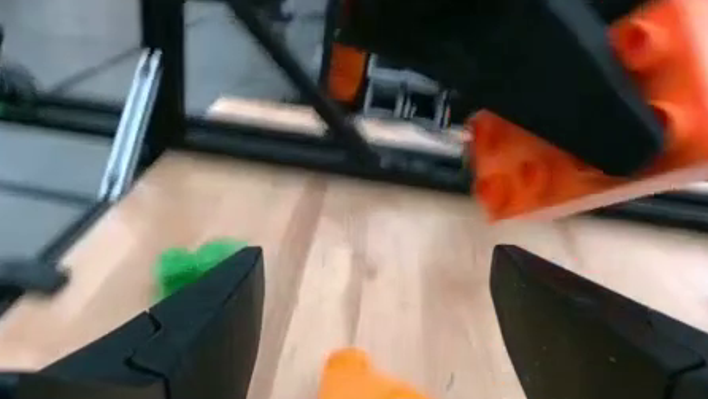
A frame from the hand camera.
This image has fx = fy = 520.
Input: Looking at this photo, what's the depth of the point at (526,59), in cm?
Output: 10.3 centimetres.
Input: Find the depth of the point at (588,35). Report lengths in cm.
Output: 9.5 centimetres.
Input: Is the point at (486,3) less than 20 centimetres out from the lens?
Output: Yes.
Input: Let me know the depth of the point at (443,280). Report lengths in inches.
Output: 16.8 inches.
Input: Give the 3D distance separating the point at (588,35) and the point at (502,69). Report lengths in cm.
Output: 1.8 centimetres.
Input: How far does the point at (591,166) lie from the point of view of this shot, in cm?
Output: 10.0 centimetres.
